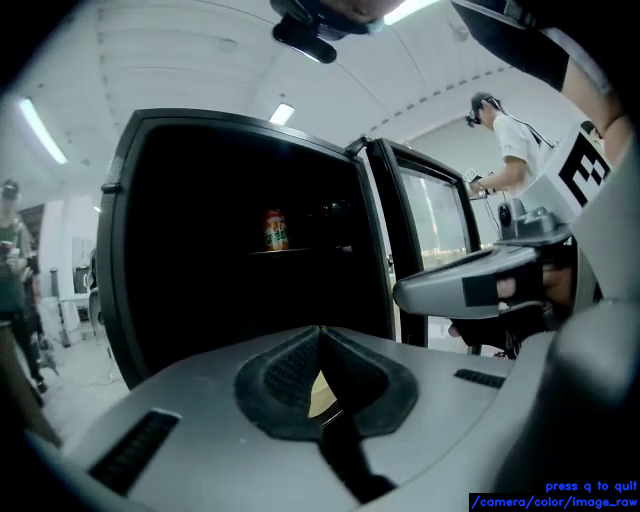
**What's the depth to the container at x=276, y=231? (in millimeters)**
approx. 344 mm

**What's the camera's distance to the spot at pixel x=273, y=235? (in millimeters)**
approx. 341 mm

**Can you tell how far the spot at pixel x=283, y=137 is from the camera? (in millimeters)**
approx. 182 mm

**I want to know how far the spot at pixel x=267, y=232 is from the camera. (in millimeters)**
approx. 339 mm

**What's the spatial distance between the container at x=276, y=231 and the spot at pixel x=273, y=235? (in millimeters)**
approx. 12 mm

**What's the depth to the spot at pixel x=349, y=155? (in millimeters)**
approx. 258 mm

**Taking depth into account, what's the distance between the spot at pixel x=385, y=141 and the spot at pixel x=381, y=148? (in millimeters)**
approx. 16 mm

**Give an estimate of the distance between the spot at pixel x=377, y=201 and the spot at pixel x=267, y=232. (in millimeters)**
approx. 247 mm

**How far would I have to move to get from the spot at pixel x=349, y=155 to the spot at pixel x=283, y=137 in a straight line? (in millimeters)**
approx. 136 mm

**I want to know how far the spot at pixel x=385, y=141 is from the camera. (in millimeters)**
approx. 222 mm

